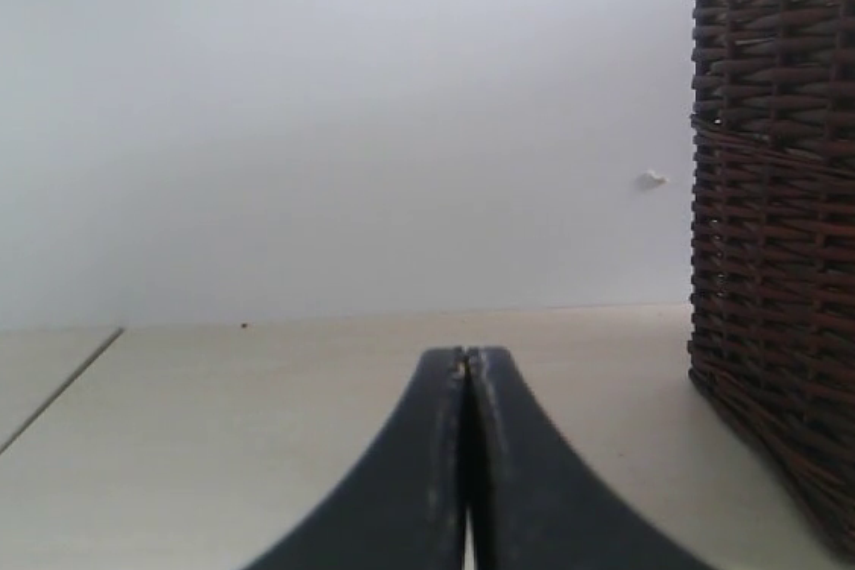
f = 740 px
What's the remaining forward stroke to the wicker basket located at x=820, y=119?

It's 25.7 cm.

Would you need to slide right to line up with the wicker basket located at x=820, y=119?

yes

